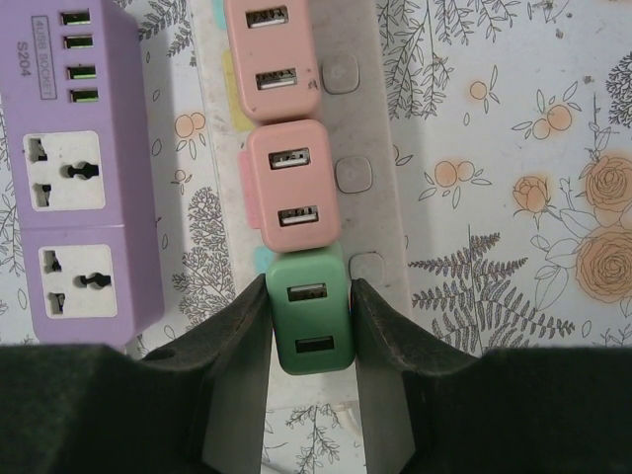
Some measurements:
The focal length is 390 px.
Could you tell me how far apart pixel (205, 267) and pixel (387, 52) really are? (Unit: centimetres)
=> approx. 14.1 cm
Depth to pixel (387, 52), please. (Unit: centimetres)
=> approx. 18.8 cm
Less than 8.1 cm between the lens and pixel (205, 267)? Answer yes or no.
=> no
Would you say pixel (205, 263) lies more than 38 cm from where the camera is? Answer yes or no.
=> no
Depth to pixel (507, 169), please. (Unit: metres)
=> approx. 0.193 m
